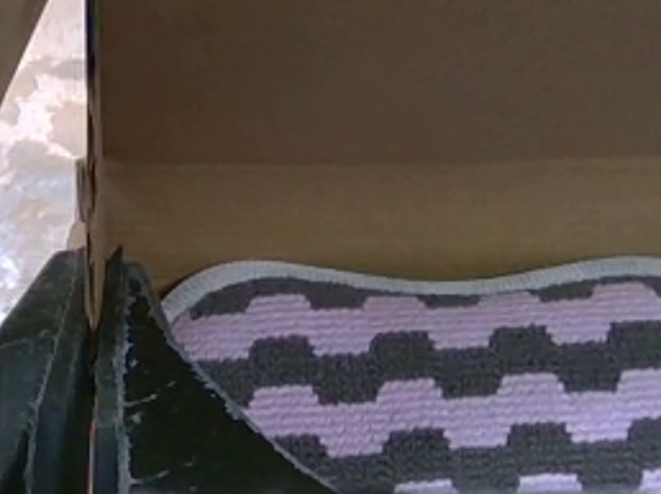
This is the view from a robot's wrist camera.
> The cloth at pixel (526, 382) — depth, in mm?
216 millimetres
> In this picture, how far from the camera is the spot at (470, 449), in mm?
209 millimetres
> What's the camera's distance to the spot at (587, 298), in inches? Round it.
9 inches
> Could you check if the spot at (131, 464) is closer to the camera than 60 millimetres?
no
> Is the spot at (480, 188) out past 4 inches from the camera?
yes
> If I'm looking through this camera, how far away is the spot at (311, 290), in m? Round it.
0.22 metres
